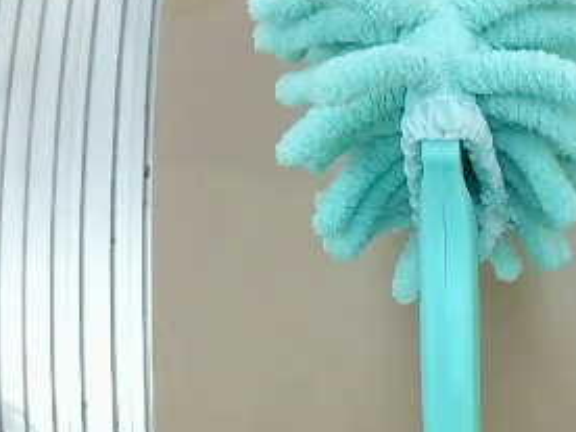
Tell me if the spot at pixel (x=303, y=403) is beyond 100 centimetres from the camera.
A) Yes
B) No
B

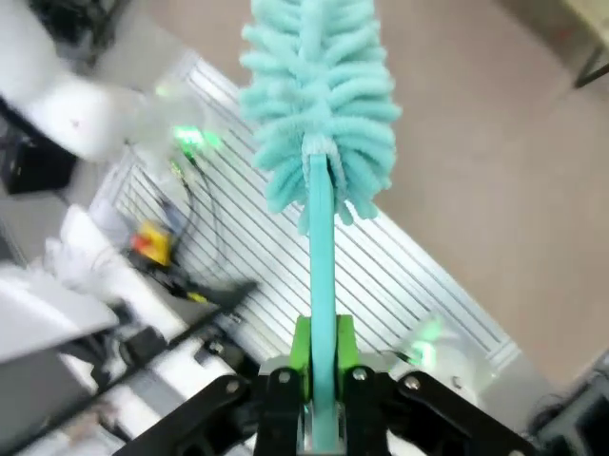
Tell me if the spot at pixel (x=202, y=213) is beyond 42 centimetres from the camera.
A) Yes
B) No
A

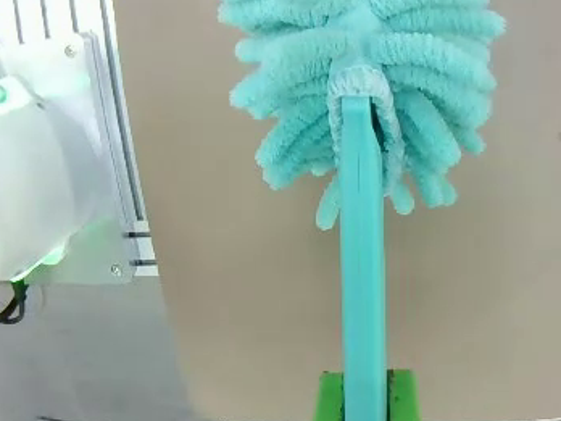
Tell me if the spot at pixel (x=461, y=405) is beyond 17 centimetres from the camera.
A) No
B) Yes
B

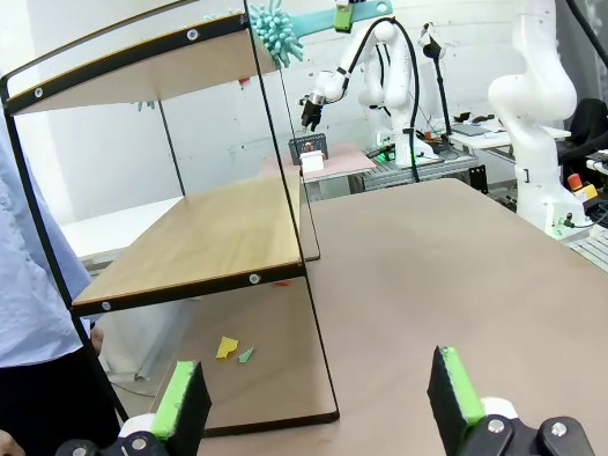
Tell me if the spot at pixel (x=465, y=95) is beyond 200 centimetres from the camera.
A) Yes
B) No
A

